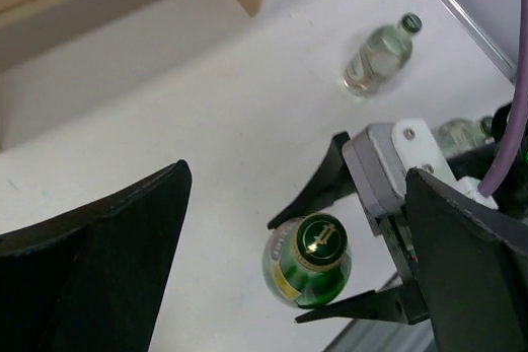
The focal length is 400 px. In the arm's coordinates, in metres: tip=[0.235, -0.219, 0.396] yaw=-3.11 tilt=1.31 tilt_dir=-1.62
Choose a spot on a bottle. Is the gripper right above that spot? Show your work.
Bottle: pixel (387, 49)
Spot straight below the gripper: (212, 260)
Gap right in the picture: about 0.184 m
Gap up in the picture: about 0.261 m
Picture right, in the arm's axes = (cos(yaw), sin(yaw)) = (cos(-3.11), sin(-3.11)) = (-1.000, -0.032)
Picture up, in the arm's axes = (-sin(yaw), cos(yaw)) = (0.032, -1.000)
Move = gap right * picture right + gap up * picture up = 0.184 * (-1.000, -0.032) + 0.261 * (0.032, -1.000) = (-0.176, -0.267) m
Target = tip + move = (0.235, -0.219) + (-0.176, -0.267) = (0.059, -0.486) m
Length of the move = sqrt((-0.176)^2 + (-0.267)^2) = 0.320 m
Lined up (within 0.02 m)? 0.320 >= 0.02, so no
